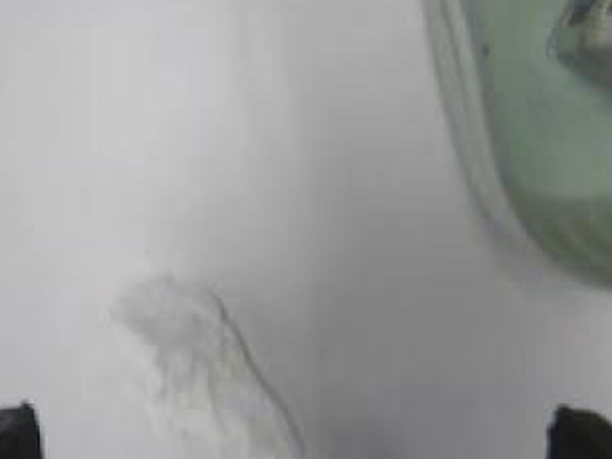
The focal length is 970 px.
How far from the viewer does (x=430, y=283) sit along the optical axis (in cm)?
33.6

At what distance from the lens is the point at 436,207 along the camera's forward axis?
33.4cm

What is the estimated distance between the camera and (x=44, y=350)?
33.4 centimetres

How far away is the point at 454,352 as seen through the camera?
339mm

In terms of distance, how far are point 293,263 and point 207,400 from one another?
5.6 cm

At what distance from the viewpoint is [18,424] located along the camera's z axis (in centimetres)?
11.0

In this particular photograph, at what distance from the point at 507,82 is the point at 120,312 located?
15.2 centimetres

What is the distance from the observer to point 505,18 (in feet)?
1.074

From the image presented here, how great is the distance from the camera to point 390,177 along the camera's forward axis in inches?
13.09

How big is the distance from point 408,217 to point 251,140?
0.196 ft

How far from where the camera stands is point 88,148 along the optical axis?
0.328m

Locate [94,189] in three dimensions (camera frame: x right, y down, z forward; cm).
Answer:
(-7.2, -1.4, 32.9)

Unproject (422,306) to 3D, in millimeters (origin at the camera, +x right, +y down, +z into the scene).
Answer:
(40, 27, 337)

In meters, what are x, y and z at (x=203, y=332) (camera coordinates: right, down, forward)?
(-0.034, 0.034, 0.319)

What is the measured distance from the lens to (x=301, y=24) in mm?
327

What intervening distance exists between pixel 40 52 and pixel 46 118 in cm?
2.2

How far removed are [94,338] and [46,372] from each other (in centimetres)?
2.0

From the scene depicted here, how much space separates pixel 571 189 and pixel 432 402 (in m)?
0.087
